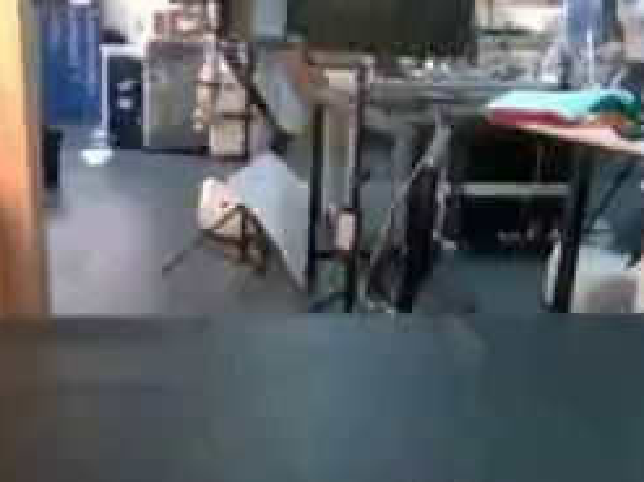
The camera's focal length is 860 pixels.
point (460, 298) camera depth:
3.45 m
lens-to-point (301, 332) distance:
0.64 m
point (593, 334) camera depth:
0.66 m
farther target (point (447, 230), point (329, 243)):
point (447, 230)
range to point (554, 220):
4.35 m
